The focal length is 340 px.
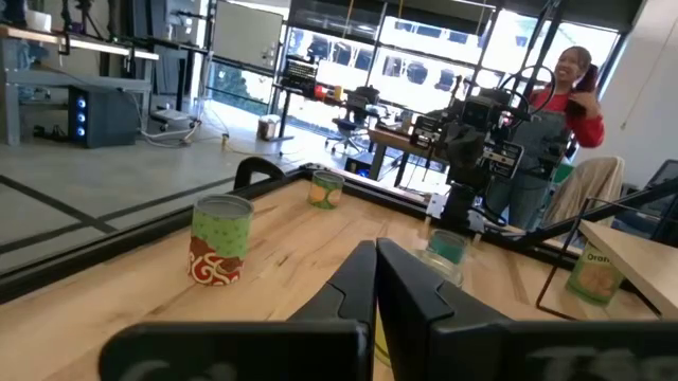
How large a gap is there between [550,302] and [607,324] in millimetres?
609

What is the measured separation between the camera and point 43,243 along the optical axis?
173.5cm

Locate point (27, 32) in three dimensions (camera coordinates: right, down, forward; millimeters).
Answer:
(-2321, -1193, 2508)

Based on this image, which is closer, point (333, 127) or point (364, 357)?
point (364, 357)

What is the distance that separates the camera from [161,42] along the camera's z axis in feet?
12.112

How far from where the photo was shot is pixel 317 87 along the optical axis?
155.53 inches

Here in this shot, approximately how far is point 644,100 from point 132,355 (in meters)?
4.445

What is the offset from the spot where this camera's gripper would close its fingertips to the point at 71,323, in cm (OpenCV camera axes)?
(-24.1, 9.1, 18.0)

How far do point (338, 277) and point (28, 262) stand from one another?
391 mm

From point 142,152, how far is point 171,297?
3.490 meters

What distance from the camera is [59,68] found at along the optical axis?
3.121 metres

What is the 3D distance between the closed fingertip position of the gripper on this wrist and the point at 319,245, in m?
0.430

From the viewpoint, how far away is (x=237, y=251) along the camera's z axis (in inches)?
15.09

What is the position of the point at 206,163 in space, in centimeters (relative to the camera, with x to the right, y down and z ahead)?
(-138.1, -31.1, 347.2)

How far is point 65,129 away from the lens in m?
3.164

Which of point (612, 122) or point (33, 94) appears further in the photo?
point (612, 122)

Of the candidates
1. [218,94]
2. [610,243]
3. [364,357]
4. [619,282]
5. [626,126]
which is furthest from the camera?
[218,94]

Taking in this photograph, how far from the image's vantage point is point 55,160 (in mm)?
2684

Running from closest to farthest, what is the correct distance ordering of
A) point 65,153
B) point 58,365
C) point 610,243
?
1. point 58,365
2. point 610,243
3. point 65,153

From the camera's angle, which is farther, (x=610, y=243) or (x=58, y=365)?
(x=610, y=243)

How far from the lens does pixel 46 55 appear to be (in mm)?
2988

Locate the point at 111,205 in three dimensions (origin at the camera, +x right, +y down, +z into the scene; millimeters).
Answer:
(-1527, 77, 2254)

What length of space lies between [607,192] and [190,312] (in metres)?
3.012

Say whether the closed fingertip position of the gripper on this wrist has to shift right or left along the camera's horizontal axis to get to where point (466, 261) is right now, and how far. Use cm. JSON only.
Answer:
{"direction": "right", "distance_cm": 21.0}

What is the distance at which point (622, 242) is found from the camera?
0.395 metres

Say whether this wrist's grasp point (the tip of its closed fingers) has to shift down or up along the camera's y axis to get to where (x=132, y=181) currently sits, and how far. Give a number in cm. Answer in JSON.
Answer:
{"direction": "up", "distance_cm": 11.9}

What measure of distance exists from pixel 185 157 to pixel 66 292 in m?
3.509
